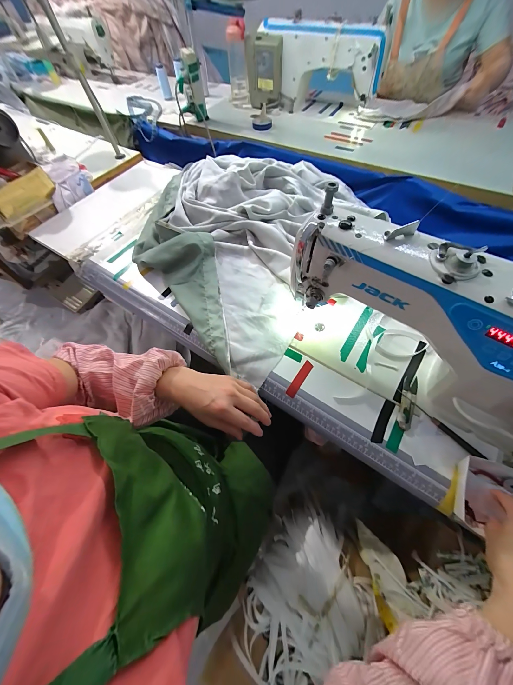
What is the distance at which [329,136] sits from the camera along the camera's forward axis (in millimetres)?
917

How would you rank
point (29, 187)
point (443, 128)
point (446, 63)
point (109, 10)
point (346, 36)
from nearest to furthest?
1. point (29, 187)
2. point (346, 36)
3. point (443, 128)
4. point (446, 63)
5. point (109, 10)

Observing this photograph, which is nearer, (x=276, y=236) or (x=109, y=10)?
(x=276, y=236)

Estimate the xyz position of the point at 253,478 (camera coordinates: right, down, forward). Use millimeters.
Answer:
(-6, 295, 524)

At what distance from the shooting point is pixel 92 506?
0.21m

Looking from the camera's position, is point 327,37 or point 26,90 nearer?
point 327,37

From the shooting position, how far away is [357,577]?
1.760 feet

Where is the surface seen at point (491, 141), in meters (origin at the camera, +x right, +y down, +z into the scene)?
(0.850, -0.724, 0.873)

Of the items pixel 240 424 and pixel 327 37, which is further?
pixel 327 37

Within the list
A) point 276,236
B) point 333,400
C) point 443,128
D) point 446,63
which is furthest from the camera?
point 446,63

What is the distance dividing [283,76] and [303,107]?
0.443 ft

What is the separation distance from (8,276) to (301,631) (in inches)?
91.75

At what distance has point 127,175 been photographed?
2.802ft

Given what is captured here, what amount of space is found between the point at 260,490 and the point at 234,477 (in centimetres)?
6.2

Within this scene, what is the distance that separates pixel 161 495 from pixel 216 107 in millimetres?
1449

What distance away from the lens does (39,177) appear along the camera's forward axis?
723mm

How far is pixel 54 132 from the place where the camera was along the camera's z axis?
3.307ft

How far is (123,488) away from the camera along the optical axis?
22.6 centimetres

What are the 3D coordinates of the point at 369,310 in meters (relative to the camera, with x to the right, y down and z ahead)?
(0.246, -0.070, 0.528)

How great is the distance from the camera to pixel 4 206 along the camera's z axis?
2.279 feet

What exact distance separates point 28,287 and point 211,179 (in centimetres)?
169.3

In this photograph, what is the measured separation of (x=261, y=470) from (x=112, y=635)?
0.40m

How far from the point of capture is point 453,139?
2.934ft
